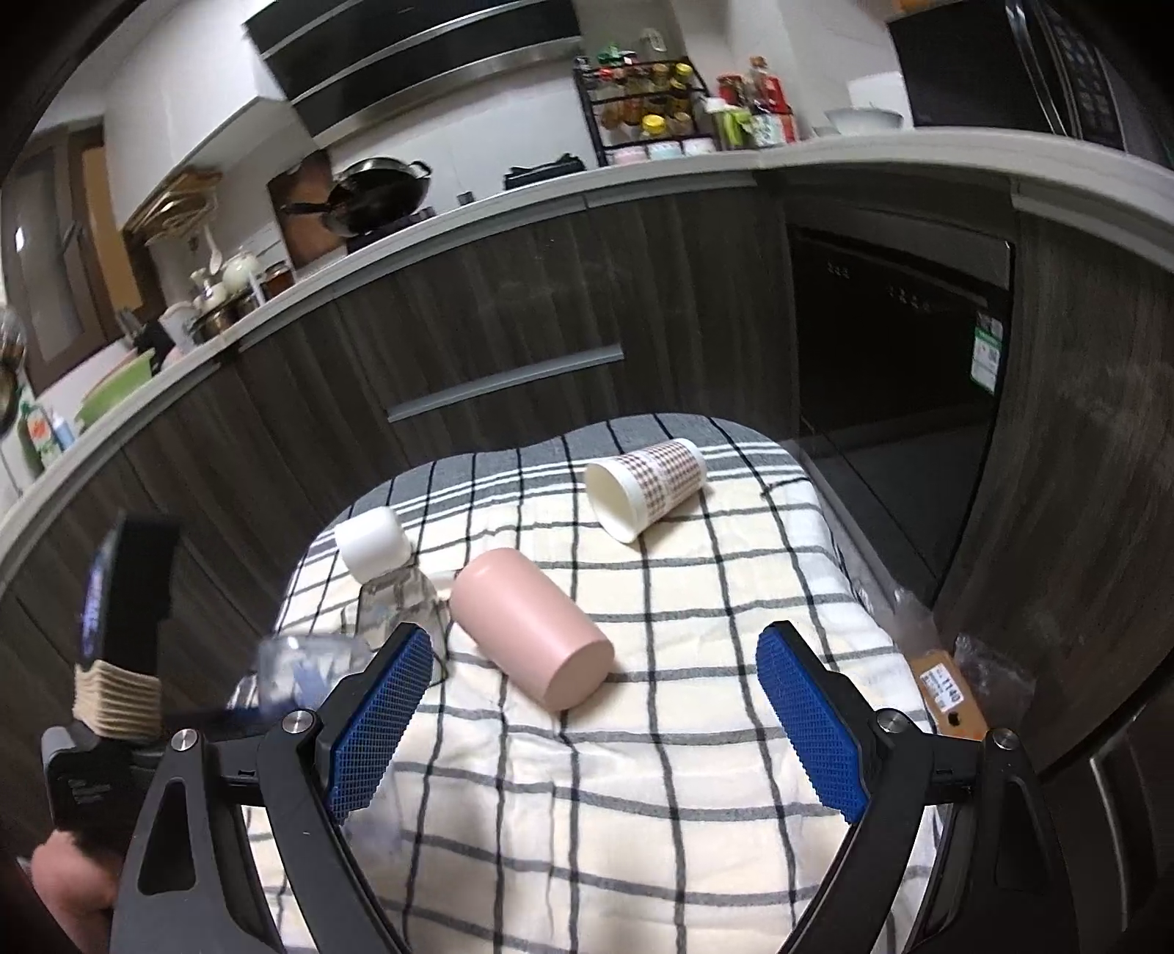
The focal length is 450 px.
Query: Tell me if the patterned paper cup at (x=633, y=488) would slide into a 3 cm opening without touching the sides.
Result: no
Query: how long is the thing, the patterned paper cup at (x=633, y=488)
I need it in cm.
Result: Somewhere around 10.7 cm.
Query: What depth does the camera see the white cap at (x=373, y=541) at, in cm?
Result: Somewhere near 40.4 cm.
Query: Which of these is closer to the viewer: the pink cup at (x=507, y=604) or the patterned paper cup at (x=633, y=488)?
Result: The pink cup.
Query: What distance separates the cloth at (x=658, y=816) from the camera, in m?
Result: Close to 0.208 m.
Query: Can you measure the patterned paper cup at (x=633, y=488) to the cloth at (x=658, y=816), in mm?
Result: 240 mm
